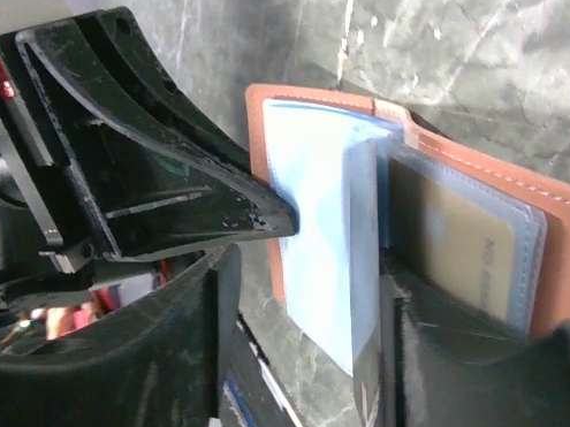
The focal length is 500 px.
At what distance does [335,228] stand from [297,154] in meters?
0.031

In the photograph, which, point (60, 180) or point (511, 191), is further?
point (60, 180)

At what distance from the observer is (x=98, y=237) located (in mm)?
221

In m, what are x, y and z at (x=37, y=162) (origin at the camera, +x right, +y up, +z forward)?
(-0.099, 0.021, 0.207)

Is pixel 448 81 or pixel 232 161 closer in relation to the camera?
pixel 448 81

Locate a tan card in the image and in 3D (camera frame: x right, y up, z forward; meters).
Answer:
[470, 243], at (0.045, -0.007, 0.119)

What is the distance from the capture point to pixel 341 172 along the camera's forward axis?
167 mm

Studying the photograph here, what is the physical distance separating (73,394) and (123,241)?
16.9 cm

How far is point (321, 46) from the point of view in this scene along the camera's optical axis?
7.30 inches

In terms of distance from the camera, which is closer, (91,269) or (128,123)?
(128,123)

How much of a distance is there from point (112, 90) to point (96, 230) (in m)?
0.061

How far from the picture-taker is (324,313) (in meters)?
0.197

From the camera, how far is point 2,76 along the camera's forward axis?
19.0 centimetres

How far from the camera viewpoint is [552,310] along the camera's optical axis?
0.103 meters

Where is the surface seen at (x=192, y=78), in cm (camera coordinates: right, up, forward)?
(-6.0, 8.8, 32.9)

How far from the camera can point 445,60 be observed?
0.434 feet

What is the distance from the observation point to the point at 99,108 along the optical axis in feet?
0.627

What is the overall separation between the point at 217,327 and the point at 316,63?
11.1cm
